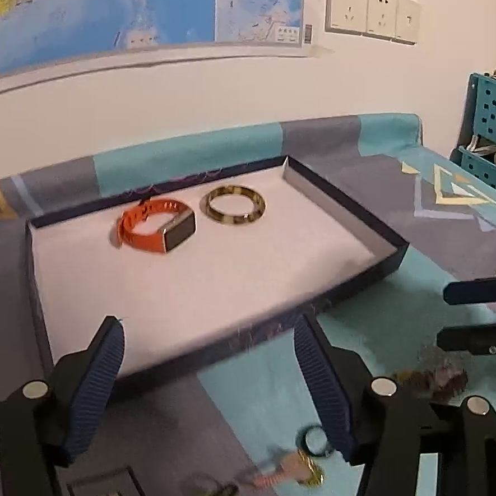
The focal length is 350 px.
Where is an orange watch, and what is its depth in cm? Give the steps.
Pixel: (179, 228)
Opposite edges: (116, 225), (195, 225)
Span in the image = 195 − 116 = 79 px
True span ≈ 7.1 cm
Depth = focal length × true span / span in the image = 350 × 7.1 / 79 = 31.5 cm
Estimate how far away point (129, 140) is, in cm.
38.3
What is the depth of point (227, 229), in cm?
32.8
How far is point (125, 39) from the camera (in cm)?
31.9
